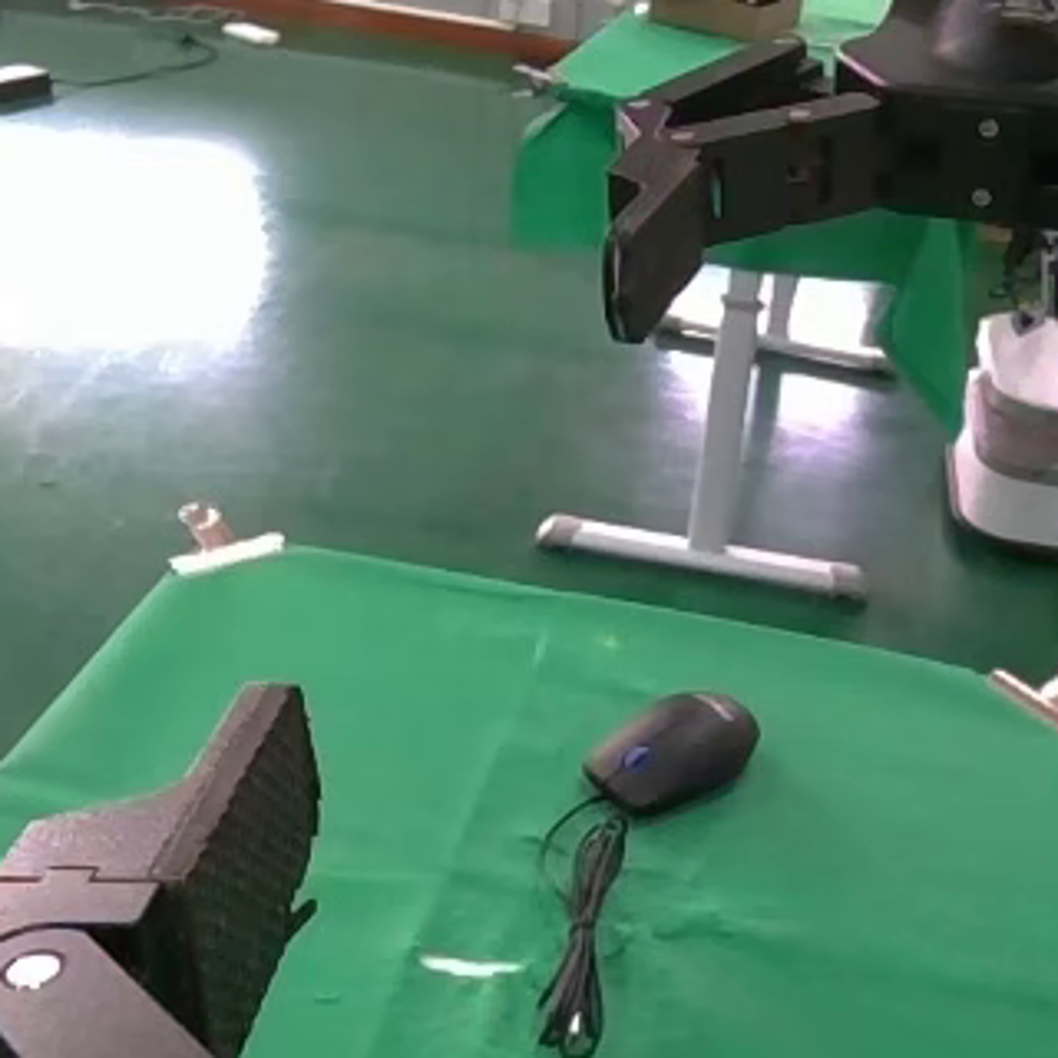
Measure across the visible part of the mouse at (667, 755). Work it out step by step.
True span ≈ 9.4 cm
Edge pixels: (601, 789), (749, 715)
Apparent span = sqrt((749 - 601)^2 + (789 - 715)^2) = 165 px
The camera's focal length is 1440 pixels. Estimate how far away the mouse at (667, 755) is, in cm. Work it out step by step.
Distance = focal length * true span / apparent span = 1440 * 9.4 / 165 = 82.0 cm
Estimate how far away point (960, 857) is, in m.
0.756
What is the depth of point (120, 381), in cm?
256.2
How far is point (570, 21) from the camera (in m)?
4.338
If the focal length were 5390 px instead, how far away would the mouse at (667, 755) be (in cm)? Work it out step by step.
Distance = focal length * true span / apparent span = 5390 * 9.4 / 165 = 307.1 cm
